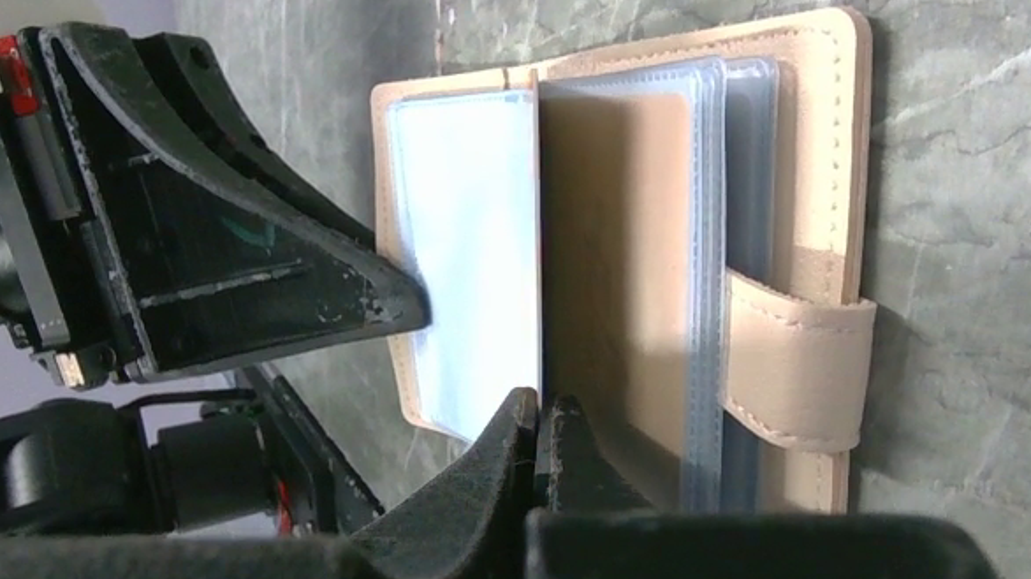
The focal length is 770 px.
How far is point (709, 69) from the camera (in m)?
0.116
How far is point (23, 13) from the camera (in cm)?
22.1
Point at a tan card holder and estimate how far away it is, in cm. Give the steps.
Location: (627, 236)
Edge pixels: (620, 44), (626, 454)
Size in pixels = √((626 - 620)² + (454 - 44)²) = 410 px
Physical size ≈ 7.9 cm
Distance = focal length · physical size / size in pixels = 770 · 7.9 / 410 = 14.8 cm
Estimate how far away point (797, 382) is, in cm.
10.7
